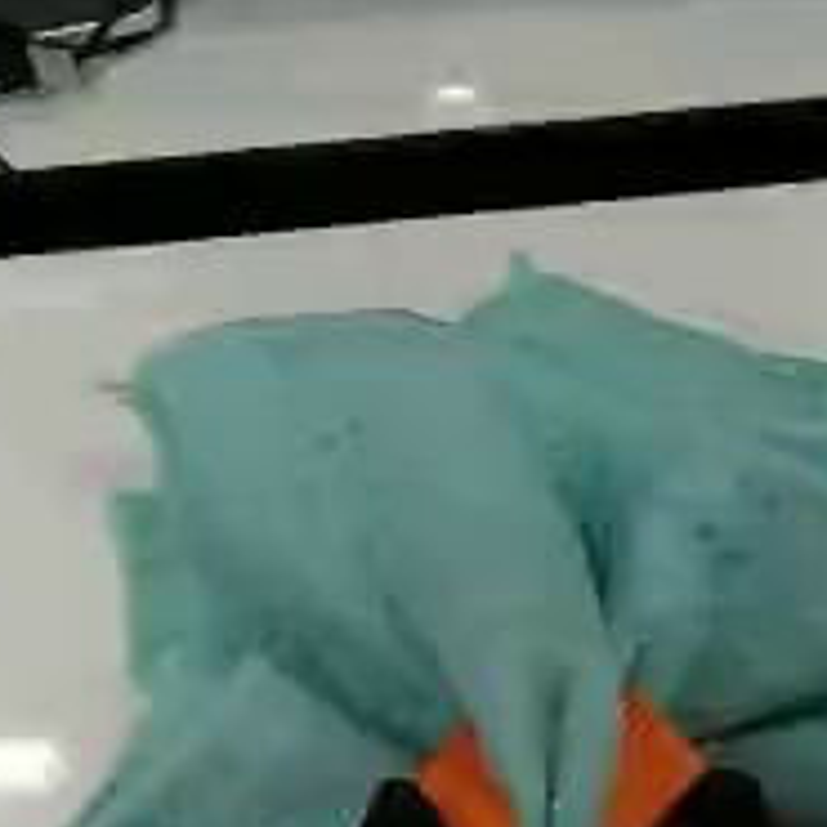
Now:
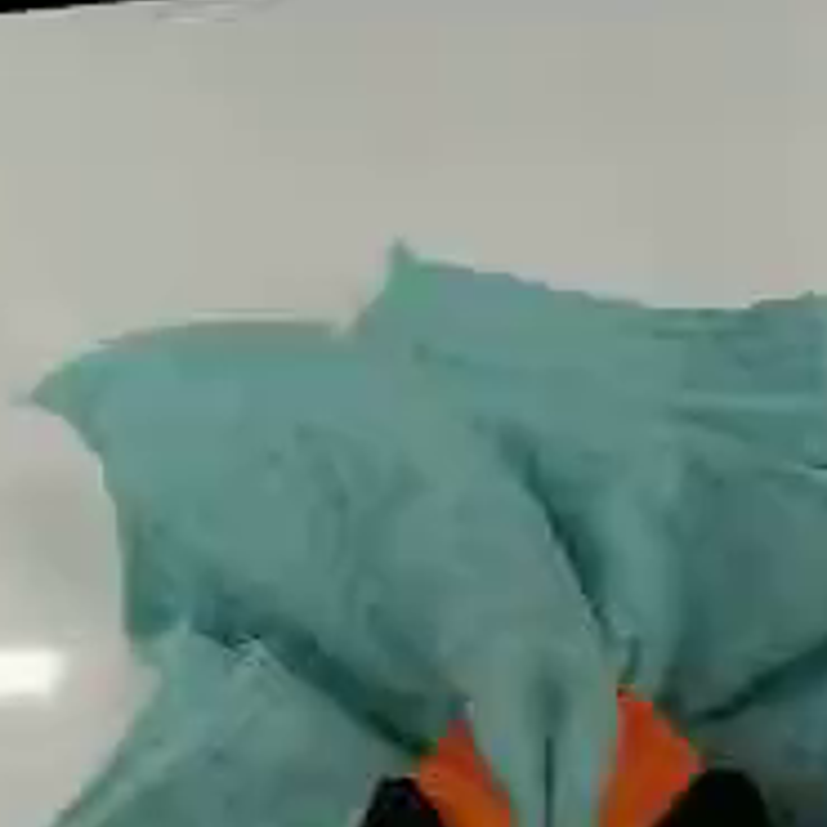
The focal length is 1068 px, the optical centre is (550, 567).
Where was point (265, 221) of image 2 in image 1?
hidden
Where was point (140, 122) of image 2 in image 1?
[96, 403]
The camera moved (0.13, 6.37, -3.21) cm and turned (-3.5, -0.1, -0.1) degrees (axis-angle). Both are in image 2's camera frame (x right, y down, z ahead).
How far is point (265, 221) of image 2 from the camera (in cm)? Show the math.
In image 1: hidden, so can't triangulate
Depth ≈ 26.9 cm
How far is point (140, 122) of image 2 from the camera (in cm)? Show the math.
In image 1: (96, 403)
Lens distortion: small
Corrected for the turn = (96, 403) rotated by (3.5, 0.1, 0.1) degrees = (93, 335)
Parallax in y = 335 − 122 = 213 px
Pixels from centre = 335 − 567 = -232 px
Depth = (focal length × move down − pixels from centre × move ahead) ÷ parallax = (1068 × 6.37 − (-232) × (-3.21)) ÷ 213 = (6803.16 − 744.72) ÷ 213 = 6058.44 ÷ 213 = 28.4 cm
